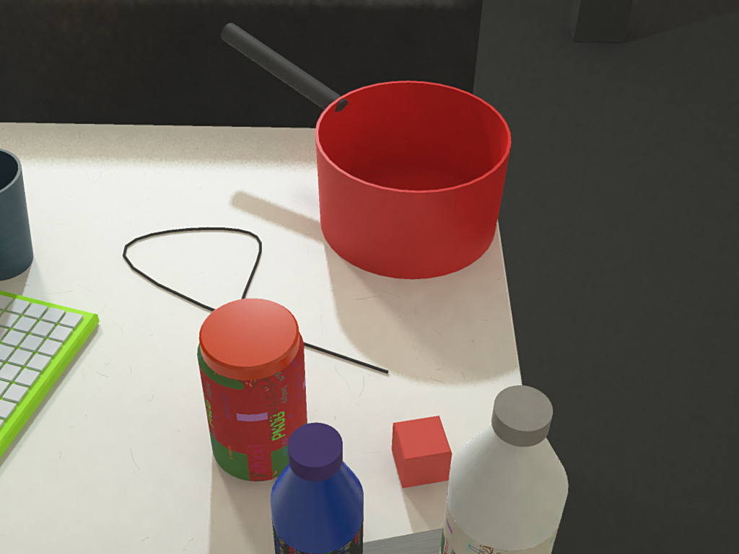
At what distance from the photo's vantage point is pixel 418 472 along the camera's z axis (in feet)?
2.509

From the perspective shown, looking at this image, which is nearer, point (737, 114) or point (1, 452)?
point (1, 452)

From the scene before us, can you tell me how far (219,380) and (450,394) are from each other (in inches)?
9.60

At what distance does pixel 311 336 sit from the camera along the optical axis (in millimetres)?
902

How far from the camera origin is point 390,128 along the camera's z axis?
106.4 centimetres

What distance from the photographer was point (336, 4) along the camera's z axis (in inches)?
51.05

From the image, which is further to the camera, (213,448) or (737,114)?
(737,114)

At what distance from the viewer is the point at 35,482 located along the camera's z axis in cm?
77.5

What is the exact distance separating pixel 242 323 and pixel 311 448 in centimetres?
22.6

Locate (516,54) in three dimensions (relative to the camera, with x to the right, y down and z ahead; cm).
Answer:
(46.1, -70.0, 293.8)

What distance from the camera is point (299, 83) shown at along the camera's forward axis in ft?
3.329

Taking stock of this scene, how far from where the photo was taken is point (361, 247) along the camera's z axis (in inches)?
37.50

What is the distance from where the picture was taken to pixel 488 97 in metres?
2.754

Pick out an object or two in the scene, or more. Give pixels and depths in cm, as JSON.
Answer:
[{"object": "block", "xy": [421, 451], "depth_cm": 75.6}, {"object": "pot", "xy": [400, 156], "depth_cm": 109.0}]

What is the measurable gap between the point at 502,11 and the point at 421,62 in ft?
6.299

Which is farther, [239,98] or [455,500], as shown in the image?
[239,98]

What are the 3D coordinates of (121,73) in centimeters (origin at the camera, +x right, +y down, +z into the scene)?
(-36.4, -29.8, 137.4)

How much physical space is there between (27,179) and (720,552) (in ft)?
4.337
